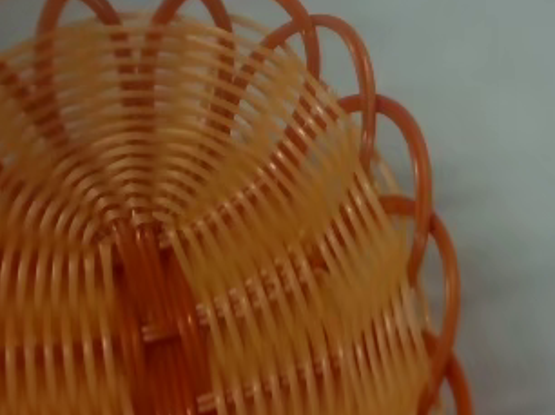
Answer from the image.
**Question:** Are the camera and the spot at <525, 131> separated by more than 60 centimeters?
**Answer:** no

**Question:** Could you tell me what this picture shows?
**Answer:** It shows a close-up of a woven basket with a looped rim against a plain, pale greyish background.

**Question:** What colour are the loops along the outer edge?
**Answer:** The loops are reddish-brown.

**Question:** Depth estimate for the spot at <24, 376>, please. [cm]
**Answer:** 24 centimeters

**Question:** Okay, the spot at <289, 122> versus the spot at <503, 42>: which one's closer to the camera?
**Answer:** the spot at <289, 122>

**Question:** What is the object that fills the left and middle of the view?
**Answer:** A woven basket

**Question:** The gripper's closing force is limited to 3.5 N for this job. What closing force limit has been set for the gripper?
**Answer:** 3.5 N

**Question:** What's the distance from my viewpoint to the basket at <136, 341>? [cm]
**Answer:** 25 centimeters

